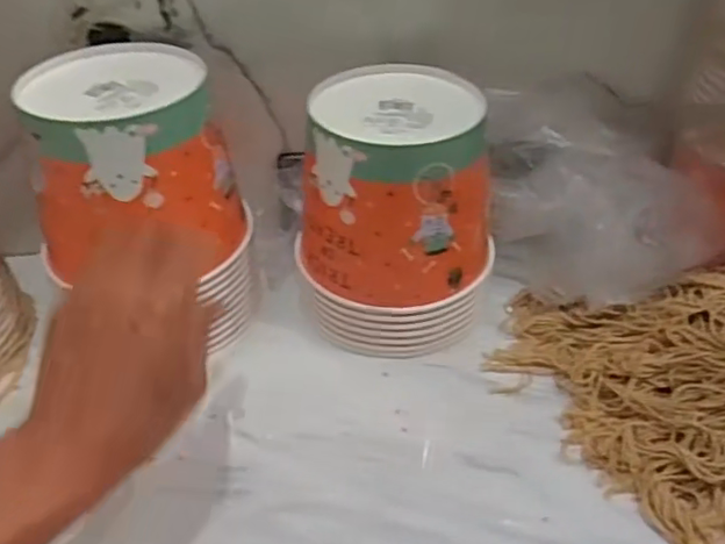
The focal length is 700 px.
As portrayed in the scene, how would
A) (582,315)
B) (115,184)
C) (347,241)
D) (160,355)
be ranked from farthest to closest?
(582,315)
(347,241)
(115,184)
(160,355)

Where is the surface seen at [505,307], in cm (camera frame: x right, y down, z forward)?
(12.3, 3.0, 59.7)

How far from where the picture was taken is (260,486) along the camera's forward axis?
0.458 m

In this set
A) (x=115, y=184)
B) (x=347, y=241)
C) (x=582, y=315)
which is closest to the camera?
(x=115, y=184)

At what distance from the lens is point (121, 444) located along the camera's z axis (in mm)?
336

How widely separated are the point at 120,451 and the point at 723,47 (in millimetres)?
491

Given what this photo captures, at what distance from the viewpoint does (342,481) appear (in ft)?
1.512

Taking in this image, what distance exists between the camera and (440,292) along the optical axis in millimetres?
528

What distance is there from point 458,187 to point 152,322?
0.238 meters

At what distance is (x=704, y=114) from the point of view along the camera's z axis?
0.545 meters

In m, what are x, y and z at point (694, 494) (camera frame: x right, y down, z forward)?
(0.211, 0.142, 0.444)

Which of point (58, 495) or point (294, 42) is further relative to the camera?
point (294, 42)

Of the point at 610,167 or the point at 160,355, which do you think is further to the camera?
the point at 610,167

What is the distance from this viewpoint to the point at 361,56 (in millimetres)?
641

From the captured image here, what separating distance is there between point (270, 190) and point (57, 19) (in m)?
0.217

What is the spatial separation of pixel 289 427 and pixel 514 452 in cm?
15.8

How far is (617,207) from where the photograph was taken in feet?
2.019

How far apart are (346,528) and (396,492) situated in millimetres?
41

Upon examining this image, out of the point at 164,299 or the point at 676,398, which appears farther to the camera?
the point at 676,398

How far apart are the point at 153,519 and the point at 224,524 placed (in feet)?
0.166

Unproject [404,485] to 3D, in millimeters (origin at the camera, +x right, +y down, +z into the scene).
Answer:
(28, 140, 457)

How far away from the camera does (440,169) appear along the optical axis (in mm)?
472

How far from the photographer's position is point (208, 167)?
0.494m
